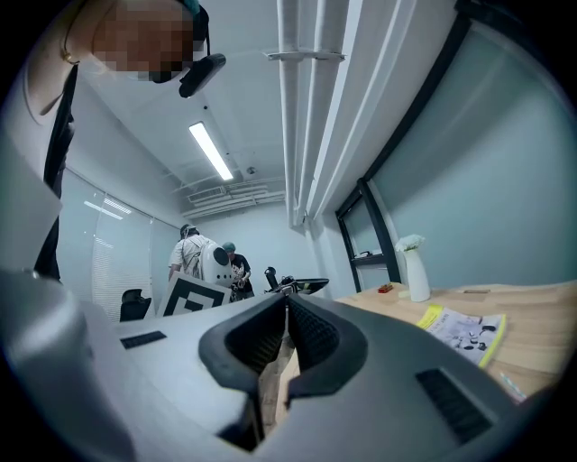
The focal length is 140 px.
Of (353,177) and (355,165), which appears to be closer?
(355,165)

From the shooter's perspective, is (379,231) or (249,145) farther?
(249,145)

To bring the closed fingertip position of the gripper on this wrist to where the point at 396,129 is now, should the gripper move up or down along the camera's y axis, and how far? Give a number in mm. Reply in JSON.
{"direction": "up", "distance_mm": 777}

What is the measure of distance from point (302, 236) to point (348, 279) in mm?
1498

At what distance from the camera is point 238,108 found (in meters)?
1.565

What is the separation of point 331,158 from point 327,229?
3.911 ft

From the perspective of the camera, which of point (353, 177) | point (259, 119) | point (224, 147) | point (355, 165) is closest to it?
point (355, 165)

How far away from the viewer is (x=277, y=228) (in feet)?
10.684

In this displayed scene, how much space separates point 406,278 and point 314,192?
1.571m

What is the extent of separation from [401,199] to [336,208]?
1213mm

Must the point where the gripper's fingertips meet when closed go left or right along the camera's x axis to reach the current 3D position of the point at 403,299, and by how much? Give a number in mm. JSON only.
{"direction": "right", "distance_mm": 558}

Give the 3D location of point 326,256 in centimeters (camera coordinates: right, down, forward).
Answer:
(66.6, 53.1, 236.1)

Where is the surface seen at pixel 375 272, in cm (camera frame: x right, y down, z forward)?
(107.8, 56.6, 150.3)

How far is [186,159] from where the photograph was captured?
2177 millimetres

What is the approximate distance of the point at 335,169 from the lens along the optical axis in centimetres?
141.8

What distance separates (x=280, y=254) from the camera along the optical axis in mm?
3071

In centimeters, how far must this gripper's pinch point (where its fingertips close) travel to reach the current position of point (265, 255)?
307.4

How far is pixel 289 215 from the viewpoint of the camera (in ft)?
8.492

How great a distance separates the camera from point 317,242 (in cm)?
277.8

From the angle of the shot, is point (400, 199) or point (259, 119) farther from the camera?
point (259, 119)

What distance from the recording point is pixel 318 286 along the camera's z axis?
1500 millimetres

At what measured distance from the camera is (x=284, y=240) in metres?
3.165

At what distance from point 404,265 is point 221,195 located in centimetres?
343.7

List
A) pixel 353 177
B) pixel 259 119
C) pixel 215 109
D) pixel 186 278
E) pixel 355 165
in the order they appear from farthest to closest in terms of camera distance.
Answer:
pixel 259 119, pixel 215 109, pixel 353 177, pixel 355 165, pixel 186 278

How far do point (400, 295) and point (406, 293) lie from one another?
3.1 cm

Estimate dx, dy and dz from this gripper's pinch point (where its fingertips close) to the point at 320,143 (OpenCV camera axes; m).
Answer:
(0.276, -0.776, 0.959)

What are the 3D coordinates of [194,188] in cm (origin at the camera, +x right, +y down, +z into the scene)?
(-234.3, -95.7, 289.3)
